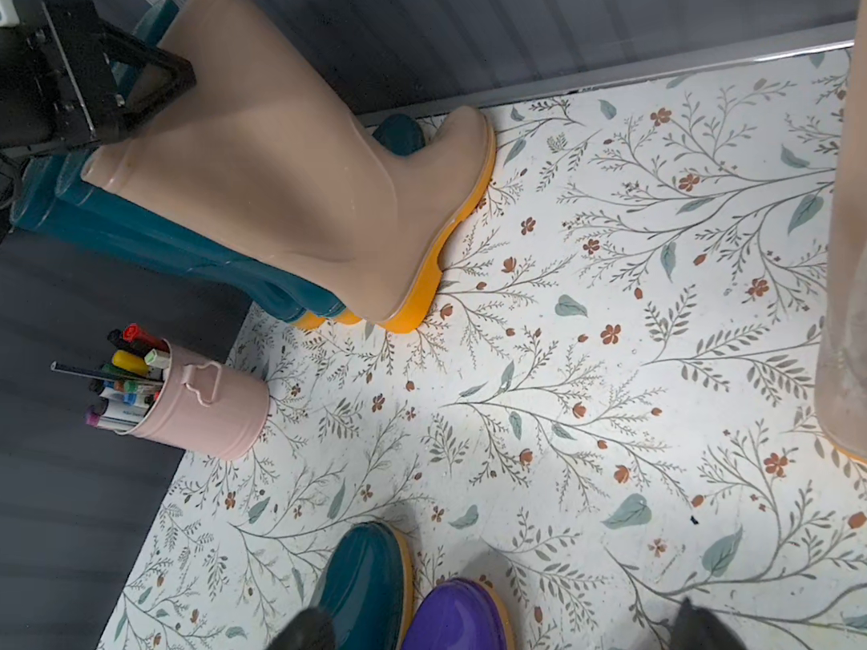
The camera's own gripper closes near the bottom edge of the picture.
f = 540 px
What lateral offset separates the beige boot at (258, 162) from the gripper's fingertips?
7.2 inches left
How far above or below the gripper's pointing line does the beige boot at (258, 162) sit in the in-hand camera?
0.6 inches up
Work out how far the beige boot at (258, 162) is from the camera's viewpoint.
15.2 inches
